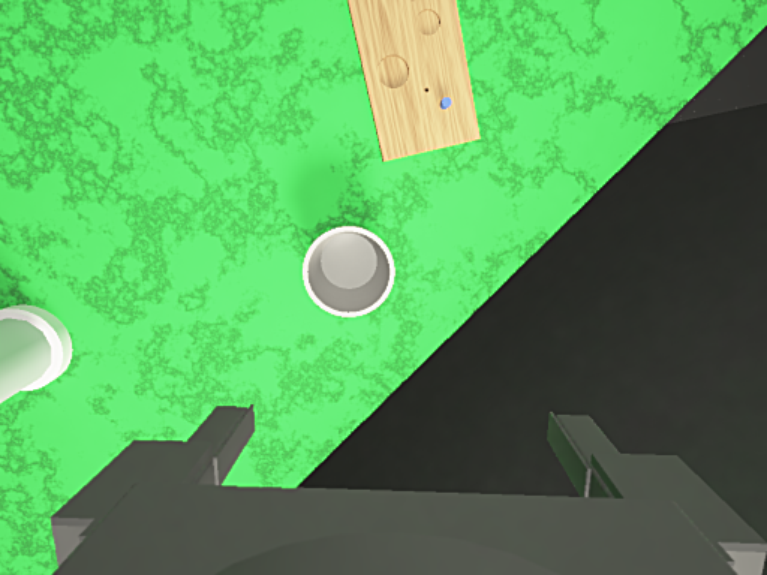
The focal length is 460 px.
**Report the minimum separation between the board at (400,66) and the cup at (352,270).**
Around 7 centimetres.

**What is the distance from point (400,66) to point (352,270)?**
Around 21 centimetres.

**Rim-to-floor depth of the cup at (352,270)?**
Around 7 centimetres.

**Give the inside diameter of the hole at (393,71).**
Around 3 centimetres.

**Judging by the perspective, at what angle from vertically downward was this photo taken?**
Around 13°.

